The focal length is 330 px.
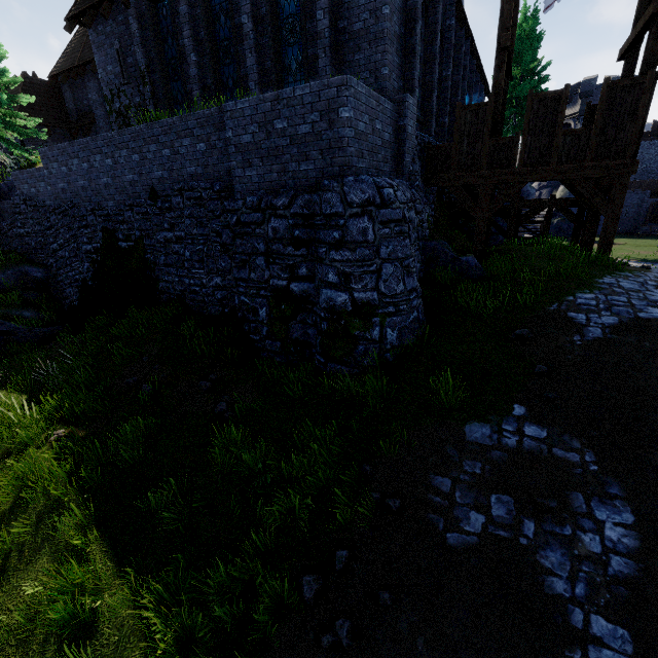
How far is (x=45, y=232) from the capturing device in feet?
47.6

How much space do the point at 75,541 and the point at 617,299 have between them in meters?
11.4

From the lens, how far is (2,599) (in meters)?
4.54

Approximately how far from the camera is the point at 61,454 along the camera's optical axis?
243 inches

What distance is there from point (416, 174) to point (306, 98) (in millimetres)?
4592

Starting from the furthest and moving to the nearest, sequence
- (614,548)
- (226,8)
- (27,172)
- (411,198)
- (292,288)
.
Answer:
(27,172)
(226,8)
(411,198)
(292,288)
(614,548)

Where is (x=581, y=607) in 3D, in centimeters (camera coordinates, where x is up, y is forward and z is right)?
(-303, 359, 275)

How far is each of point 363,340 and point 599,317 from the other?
5126 millimetres

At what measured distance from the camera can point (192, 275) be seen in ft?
34.0

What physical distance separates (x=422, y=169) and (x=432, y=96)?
4093mm

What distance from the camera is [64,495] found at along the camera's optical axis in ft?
18.3

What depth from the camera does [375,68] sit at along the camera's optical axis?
34.4ft

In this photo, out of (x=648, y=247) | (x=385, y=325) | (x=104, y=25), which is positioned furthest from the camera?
(x=648, y=247)

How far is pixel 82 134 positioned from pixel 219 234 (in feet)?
71.6

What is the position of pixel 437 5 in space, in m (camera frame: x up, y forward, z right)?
(12.71, 12.93, 4.26)

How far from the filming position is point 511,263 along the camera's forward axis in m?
10.7

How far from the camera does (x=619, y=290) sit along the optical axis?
7934 millimetres

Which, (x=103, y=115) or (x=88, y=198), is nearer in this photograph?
(x=88, y=198)

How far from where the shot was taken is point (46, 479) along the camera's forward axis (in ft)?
19.2

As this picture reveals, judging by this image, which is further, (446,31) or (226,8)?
(446,31)

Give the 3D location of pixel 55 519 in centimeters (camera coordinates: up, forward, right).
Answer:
(-296, 510, -425)

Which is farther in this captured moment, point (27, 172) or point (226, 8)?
point (27, 172)

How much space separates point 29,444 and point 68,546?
311 cm
